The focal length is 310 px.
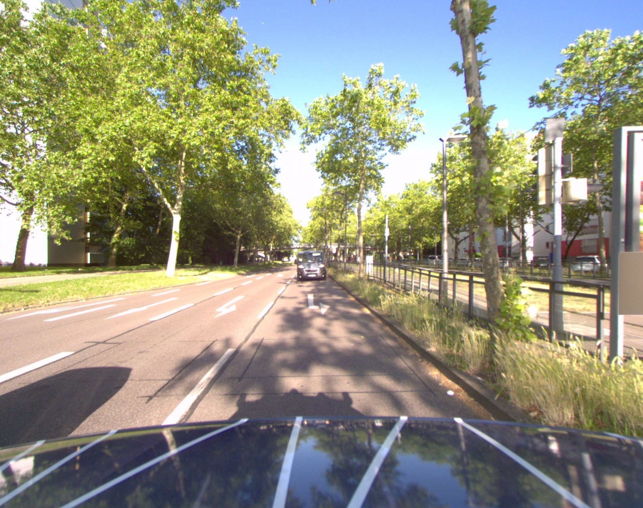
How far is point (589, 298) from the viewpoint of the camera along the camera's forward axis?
12.7 ft

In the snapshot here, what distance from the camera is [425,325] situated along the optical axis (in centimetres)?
712

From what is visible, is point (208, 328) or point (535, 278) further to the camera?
point (535, 278)

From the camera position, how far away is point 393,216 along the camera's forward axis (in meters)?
52.3

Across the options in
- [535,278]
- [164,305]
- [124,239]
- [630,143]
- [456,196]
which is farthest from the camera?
[124,239]

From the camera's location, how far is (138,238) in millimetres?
36864

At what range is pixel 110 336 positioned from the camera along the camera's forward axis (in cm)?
692

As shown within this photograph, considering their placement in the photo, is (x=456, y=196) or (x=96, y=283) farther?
(x=456, y=196)

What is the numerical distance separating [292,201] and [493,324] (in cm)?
7604

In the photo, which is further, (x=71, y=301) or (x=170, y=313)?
(x=71, y=301)

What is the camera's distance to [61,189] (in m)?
17.5

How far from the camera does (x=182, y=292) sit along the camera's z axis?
1628 centimetres

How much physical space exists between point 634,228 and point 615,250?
10.4 inches

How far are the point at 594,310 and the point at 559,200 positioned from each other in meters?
2.75

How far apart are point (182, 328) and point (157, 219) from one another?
3589 centimetres

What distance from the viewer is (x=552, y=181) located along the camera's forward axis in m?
6.03

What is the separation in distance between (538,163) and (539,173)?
197 millimetres

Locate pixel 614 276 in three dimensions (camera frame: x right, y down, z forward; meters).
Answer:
(3.11, 0.25, 3.57)

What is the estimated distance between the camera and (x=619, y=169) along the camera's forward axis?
11.5 feet

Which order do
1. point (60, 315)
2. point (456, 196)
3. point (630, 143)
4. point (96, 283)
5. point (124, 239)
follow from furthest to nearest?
point (124, 239)
point (456, 196)
point (96, 283)
point (60, 315)
point (630, 143)

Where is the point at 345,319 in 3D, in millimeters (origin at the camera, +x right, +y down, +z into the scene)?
(580, 1776, 8421)

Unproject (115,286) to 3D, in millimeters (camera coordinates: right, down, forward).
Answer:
(-11265, 1727, 15822)

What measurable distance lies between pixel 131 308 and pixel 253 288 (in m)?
7.65
